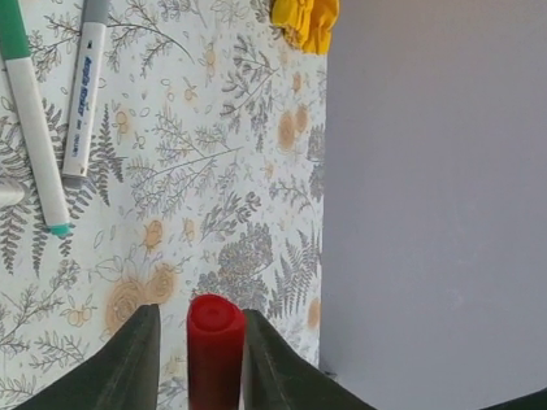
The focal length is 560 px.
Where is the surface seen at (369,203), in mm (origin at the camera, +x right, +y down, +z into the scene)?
(119, -1, 728)

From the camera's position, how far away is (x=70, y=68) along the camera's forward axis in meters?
0.303

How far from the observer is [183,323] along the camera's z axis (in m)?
0.421

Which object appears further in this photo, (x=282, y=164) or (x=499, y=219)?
(x=499, y=219)

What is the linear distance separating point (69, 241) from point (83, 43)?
11.1 cm

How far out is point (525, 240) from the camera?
65.9 cm

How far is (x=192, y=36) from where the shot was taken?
0.410 meters

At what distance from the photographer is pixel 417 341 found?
73.1cm

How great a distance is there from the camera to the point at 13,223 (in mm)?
271

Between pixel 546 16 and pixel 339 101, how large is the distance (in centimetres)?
23.1

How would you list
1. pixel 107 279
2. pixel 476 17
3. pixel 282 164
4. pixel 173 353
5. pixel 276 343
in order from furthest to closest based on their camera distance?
pixel 476 17
pixel 282 164
pixel 173 353
pixel 107 279
pixel 276 343

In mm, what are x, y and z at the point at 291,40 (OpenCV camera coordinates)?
(16, -158, 557)

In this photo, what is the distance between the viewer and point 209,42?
432mm

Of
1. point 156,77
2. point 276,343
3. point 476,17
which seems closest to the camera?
point 276,343

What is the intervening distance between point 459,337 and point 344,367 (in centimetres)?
16.1

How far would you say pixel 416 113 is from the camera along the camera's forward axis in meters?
0.688

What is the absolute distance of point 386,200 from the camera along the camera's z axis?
2.356 ft

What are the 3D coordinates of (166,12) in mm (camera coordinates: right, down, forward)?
(-73, -129, 380)

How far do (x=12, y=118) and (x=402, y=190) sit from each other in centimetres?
52.5

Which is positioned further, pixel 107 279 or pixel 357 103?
pixel 357 103

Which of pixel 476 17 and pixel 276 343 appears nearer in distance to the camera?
pixel 276 343

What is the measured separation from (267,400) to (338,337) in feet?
2.351
